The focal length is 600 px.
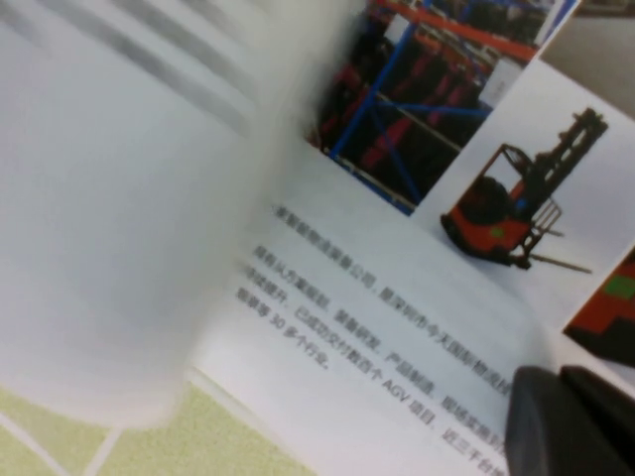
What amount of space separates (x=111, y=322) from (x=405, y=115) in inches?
3.37

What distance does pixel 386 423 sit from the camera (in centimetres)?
13.6

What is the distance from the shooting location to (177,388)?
0.15 metres

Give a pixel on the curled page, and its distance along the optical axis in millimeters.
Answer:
(119,198), 147 millimeters

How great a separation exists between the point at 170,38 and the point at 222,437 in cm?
9.7

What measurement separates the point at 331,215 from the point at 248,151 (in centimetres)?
2.5

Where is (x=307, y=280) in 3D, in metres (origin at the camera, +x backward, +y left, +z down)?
(-0.140, 0.002, 0.007)

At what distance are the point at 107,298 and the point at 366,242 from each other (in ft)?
0.21

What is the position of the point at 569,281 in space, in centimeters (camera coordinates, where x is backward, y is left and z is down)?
(-12.7, -5.3, 0.6)

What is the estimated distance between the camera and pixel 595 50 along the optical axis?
12.6 centimetres

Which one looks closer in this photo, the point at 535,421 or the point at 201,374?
the point at 535,421

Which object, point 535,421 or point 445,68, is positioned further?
point 445,68

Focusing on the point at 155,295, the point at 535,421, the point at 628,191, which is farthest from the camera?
the point at 155,295

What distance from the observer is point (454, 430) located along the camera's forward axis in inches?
5.23

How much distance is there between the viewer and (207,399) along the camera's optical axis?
0.479ft

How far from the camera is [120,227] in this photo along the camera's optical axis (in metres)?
0.15

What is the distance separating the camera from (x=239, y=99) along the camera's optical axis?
14.2cm

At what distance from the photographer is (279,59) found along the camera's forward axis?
0.14 m
